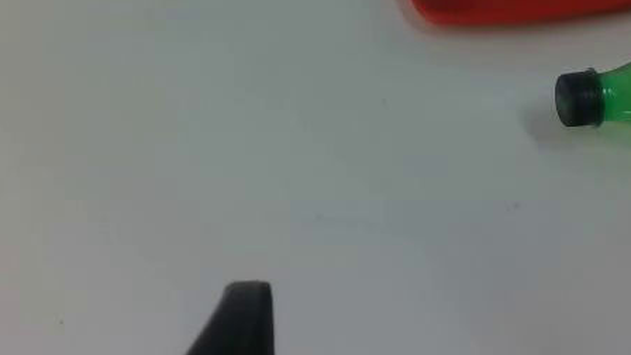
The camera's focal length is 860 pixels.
Is the black cap at (x=579, y=90) too wide to fit between the fingers when they open to 0.44 inches? Answer yes or no.
Answer:
Yes.
Would the black cap at (x=579, y=90) need to be nudged right or left to be horizontally centred in the image?
Answer:
Left.
